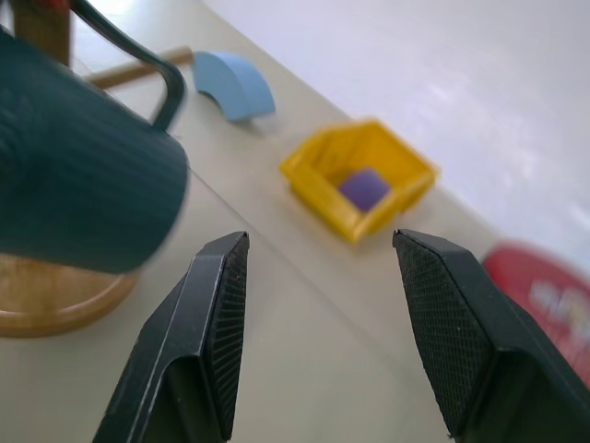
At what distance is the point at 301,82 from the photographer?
701mm

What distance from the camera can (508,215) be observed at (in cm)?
59.6

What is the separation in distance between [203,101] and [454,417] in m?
0.491

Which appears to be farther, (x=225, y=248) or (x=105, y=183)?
(x=105, y=183)

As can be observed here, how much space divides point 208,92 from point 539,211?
0.543 metres

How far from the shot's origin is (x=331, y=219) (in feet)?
1.312

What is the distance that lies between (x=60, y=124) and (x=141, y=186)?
40 millimetres

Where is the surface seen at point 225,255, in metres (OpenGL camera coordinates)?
(-0.014, -0.007, -0.079)

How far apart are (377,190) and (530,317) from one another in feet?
1.250

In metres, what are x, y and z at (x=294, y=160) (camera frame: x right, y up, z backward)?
(0.005, 0.067, -0.402)

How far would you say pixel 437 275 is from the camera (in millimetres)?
75

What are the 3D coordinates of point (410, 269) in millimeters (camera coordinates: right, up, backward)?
(30, -12, -92)

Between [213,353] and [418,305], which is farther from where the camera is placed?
[418,305]

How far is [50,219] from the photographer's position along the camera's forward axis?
129 mm

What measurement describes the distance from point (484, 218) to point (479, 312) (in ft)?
2.073

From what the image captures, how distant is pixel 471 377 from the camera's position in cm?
6.2

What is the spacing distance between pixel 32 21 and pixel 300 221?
0.989ft

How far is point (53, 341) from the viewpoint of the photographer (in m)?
0.224

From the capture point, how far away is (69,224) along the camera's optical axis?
5.35 inches

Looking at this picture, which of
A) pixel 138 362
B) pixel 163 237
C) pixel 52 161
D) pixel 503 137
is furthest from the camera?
pixel 503 137

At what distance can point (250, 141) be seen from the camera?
48.3cm

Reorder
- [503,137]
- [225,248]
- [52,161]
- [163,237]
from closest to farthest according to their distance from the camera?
[225,248], [52,161], [163,237], [503,137]

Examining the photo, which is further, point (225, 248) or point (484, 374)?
point (225, 248)
